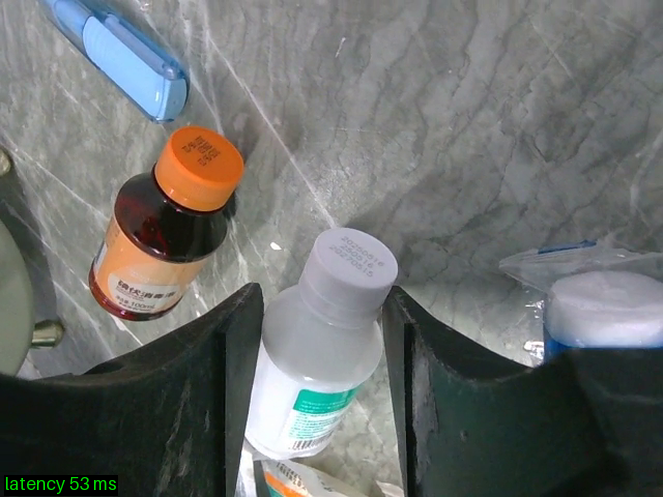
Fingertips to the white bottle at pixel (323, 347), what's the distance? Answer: Around 1.0 inches.
